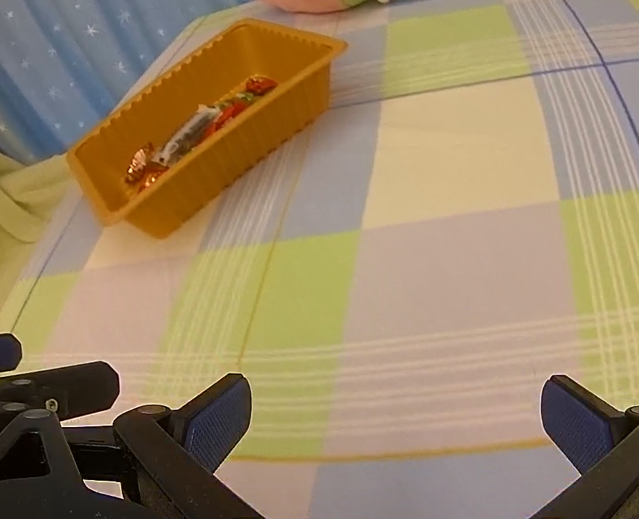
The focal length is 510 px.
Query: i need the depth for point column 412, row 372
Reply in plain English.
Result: Estimated at 293 mm.
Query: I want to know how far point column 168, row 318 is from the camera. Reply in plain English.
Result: The camera is 398 mm from point column 168, row 318.
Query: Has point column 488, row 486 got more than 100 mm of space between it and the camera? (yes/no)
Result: yes
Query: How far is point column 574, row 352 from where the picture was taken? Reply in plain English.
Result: Close to 261 mm.
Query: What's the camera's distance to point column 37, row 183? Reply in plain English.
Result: Roughly 1215 mm.
